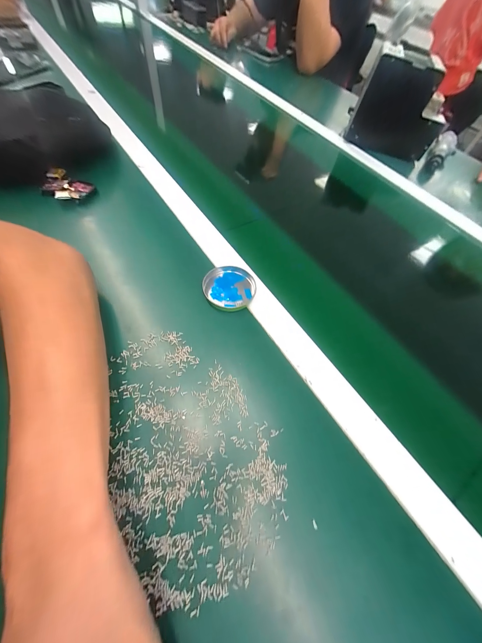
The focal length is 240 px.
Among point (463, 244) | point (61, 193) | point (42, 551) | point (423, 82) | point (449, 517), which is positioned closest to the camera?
point (42, 551)

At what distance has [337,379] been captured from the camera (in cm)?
26.1

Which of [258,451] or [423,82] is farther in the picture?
[423,82]

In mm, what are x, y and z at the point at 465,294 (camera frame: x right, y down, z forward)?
(867, -106, 920)

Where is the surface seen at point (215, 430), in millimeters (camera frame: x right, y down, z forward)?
(-24, 103, 226)

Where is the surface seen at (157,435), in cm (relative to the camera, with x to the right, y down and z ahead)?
(-7.7, 10.5, 21.9)

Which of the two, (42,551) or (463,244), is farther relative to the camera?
(463,244)

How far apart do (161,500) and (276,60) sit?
133.1cm

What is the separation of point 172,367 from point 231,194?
1.376 m

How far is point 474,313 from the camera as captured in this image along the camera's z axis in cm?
91.7

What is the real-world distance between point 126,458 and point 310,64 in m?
1.192

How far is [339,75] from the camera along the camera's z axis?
909 millimetres

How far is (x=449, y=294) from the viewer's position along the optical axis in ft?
3.153

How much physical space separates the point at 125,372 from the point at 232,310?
13.4 centimetres

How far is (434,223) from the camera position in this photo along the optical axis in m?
0.889

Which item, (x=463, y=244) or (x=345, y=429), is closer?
(x=345, y=429)

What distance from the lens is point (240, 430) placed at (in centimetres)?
22.8

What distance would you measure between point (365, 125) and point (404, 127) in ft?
0.263

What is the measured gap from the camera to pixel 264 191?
1277mm

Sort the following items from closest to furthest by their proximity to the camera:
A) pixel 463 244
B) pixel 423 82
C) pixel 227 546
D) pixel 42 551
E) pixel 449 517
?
1. pixel 42 551
2. pixel 227 546
3. pixel 449 517
4. pixel 423 82
5. pixel 463 244

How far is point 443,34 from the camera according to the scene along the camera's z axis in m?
1.670

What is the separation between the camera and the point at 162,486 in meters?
0.201

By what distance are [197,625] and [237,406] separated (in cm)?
31.3
